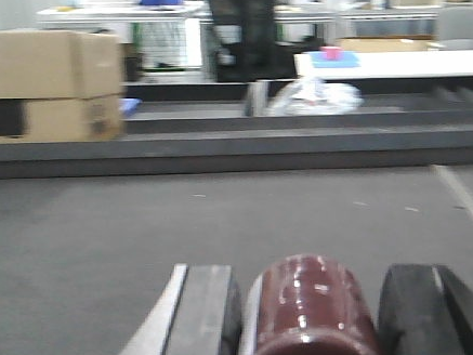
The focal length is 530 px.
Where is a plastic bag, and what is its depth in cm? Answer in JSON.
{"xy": [307, 95], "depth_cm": 178.0}
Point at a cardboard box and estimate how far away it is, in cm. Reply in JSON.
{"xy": [39, 84], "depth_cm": 102.4}
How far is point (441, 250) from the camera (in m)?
0.806
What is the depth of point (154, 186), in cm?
103.6
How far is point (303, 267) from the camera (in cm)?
10.9
